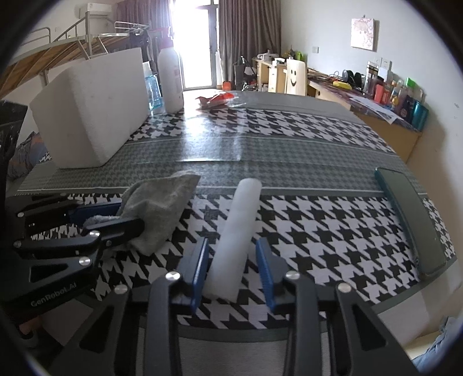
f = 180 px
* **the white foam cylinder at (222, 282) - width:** 22 mm
